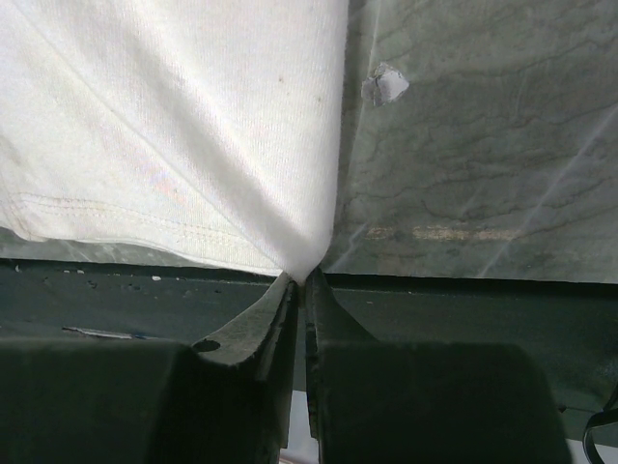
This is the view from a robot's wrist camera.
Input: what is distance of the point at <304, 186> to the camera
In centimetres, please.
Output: 11.2 cm
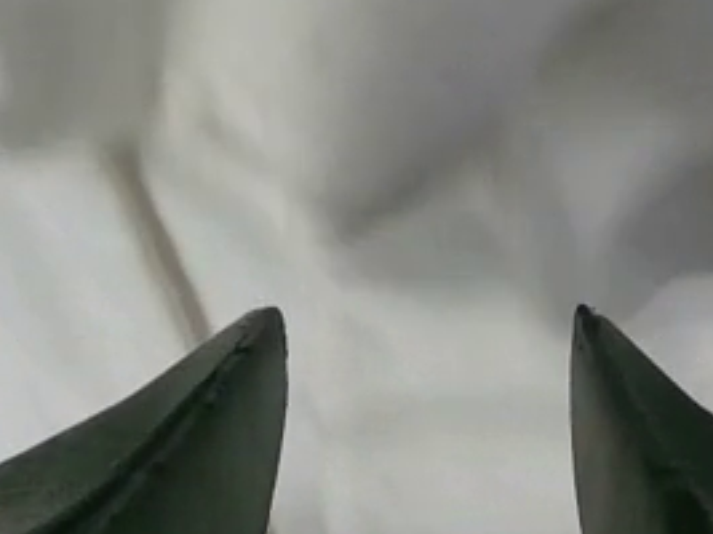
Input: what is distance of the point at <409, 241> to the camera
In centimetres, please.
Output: 16.8 cm
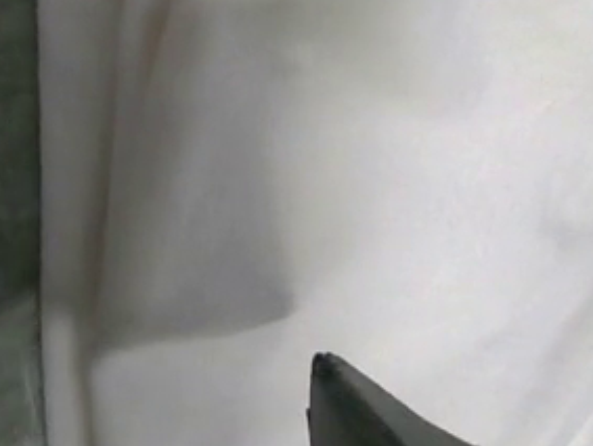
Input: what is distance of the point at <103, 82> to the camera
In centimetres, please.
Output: 13.7 cm
